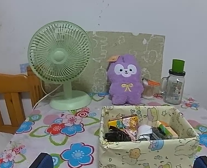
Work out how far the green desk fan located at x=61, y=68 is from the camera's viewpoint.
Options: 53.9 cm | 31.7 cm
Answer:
53.9 cm
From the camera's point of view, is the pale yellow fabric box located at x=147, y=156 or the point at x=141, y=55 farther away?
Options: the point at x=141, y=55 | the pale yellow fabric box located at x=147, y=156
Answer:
the point at x=141, y=55
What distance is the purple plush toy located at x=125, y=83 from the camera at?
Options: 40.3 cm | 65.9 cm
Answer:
65.9 cm
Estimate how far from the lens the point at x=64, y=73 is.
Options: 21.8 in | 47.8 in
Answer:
21.8 in
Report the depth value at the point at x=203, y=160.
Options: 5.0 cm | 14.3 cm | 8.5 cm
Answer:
8.5 cm
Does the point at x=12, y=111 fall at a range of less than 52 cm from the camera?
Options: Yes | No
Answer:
No
